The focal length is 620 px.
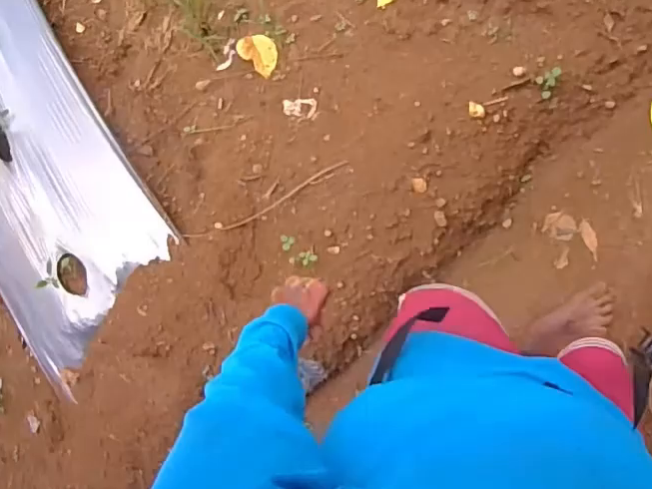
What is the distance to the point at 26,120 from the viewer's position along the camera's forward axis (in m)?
1.421

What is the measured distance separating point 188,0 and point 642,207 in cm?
122.1

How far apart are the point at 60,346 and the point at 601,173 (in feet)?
4.471

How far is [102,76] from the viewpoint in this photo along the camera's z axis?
155.3 cm

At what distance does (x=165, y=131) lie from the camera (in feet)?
4.852

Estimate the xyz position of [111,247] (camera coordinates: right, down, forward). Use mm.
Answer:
(-499, 18, 1368)

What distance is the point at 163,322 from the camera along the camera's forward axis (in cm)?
132.4

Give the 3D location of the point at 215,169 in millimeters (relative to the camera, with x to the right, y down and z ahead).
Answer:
(-260, -169, 1412)

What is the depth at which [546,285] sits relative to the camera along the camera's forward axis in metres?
1.322

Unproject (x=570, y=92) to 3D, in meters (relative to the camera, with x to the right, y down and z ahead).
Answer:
(0.513, -0.319, 1.197)

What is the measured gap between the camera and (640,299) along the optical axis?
122.6 cm

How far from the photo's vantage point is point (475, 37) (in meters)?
1.198

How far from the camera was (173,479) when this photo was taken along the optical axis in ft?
1.101

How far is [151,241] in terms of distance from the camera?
1.344 meters
